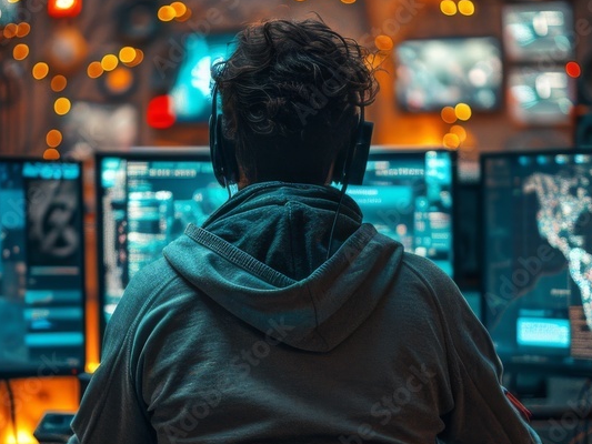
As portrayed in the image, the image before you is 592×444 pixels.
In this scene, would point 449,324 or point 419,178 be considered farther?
point 419,178

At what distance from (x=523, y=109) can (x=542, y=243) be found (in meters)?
1.68

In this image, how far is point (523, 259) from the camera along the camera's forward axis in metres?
1.95

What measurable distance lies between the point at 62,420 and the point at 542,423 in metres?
0.97

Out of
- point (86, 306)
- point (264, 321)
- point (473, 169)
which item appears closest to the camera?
point (264, 321)

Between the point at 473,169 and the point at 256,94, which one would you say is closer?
the point at 256,94

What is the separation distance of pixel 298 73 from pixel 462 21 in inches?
94.7

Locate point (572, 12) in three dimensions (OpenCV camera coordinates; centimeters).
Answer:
(97, -74, 352)

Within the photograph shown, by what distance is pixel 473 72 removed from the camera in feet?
11.5

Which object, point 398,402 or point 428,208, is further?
point 428,208

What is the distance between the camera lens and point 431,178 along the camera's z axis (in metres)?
2.10

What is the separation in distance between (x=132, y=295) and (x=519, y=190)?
0.98 metres

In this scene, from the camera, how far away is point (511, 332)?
6.49 feet

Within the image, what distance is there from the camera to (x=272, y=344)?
3.82 feet

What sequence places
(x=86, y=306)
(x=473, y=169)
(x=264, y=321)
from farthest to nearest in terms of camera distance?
(x=473, y=169), (x=86, y=306), (x=264, y=321)

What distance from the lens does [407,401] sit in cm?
119

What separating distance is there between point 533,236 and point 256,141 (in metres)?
0.84

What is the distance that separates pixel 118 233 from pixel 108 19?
1.65m

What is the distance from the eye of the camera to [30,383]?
10.8 ft

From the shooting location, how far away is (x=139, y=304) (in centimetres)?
124

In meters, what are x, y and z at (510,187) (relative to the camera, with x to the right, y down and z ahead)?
(0.43, -0.07, 1.98)

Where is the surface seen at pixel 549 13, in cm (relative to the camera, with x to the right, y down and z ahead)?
(89, -73, 351)

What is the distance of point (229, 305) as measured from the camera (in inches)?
45.9
